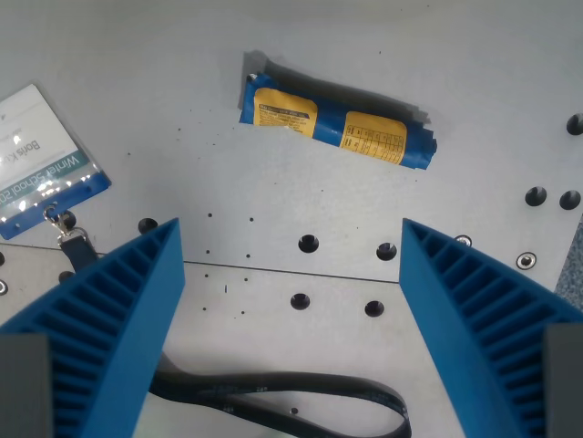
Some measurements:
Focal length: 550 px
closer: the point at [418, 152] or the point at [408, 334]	the point at [418, 152]
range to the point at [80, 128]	44.8 cm
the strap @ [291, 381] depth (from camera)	55.7 cm
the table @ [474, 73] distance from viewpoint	43.0 cm
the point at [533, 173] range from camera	46.8 cm
